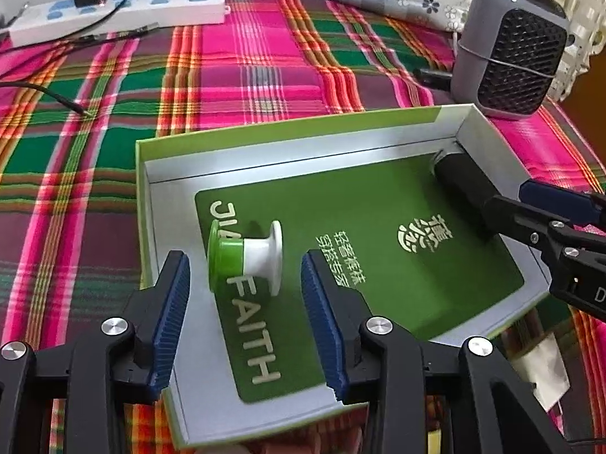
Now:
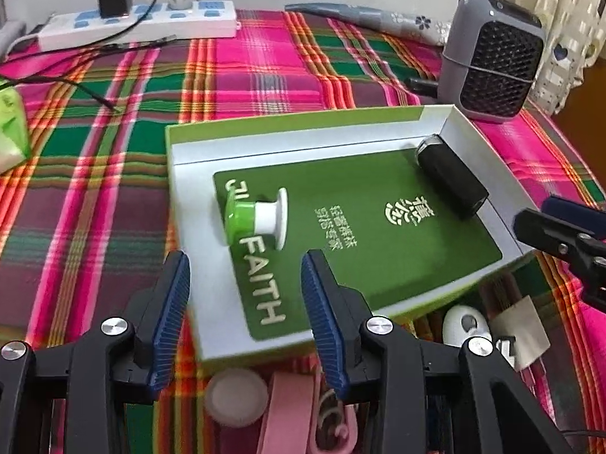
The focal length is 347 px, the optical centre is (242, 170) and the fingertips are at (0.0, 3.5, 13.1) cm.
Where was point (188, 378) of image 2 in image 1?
[169, 444]
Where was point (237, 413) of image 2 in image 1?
out of view
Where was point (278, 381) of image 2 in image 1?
out of view
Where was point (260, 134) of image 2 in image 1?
[252, 145]
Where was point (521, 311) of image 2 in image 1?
[542, 348]
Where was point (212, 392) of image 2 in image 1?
out of view
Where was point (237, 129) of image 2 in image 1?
[224, 140]
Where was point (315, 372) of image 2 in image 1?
[314, 444]
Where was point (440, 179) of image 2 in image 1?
[460, 194]
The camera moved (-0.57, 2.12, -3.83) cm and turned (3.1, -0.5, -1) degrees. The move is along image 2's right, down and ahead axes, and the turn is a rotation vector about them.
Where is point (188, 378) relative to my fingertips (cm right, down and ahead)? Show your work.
Same point in image 1: (169, 444)
Lens distortion: too large to triangulate
Depth ≈ 14.2 cm
Right of the camera ≈ -2.6 cm
Down from the camera ≈ 9.9 cm
From the fingertips = (right, down, depth) - fingertips = (-2.6, 9.9, 14.2) - (0.0, 3.5, 13.1) = (-2.6, 6.4, 1.1) cm
Between the fingers? no
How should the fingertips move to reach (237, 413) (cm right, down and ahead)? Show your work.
Same point in image 1: out of view, so can't triangulate
Depth ≈ 11.8 cm
Right of the camera ≈ -0.2 cm
Down from the camera ≈ 10.0 cm
From the fingertips = (right, down, depth) - fingertips = (-0.2, 10.0, 11.8) - (0.0, 3.5, 13.1) = (-0.2, 6.5, -1.3) cm
Between the fingers? no
